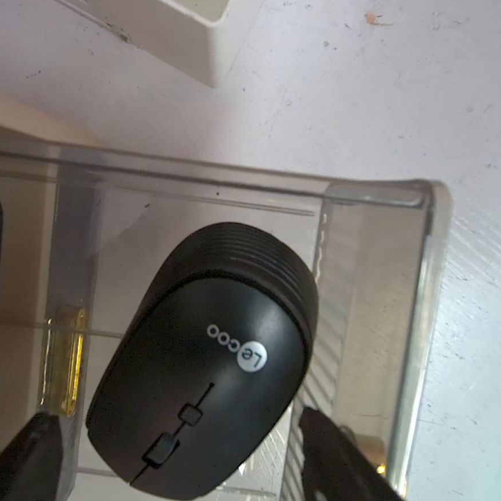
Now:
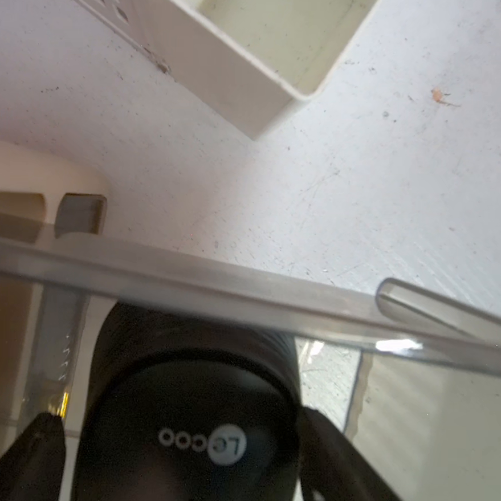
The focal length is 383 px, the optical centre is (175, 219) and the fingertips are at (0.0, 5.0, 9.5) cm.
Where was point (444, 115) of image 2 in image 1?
[379, 35]
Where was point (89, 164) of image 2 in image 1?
[75, 132]
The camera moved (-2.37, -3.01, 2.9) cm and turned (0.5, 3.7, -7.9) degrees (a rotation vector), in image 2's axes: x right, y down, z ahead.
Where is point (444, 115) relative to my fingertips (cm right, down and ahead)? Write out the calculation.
Match in image 1: (379, 35)
Lens distortion: small
Corrected for the turn = (379, 35) rotated by (-0.5, -3.7, 7.9) degrees = (370, 72)
Disparity in x = 370 - 444 = -74 px
Pixels from centre = 370 - 175 = 195 px
Depth = (focal length × move right - pixels from centre × move ahead) / disparity = (383 × (-2.37) - 195 × 2.9) / (-74) = (-907.71 - 565.5) / (-74) = -1473.21 / (-74) = 19.9 cm
Right of the camera ≈ 14.0 cm
Down from the camera ≈ -5.1 cm
From the fingertips = (right, down, depth) - fingertips = (14.0, -5.1, 19.9) - (0.0, 5.0, 9.5) = (14.0, -10.1, 10.4) cm
Would closing now pinch that exact spot? no
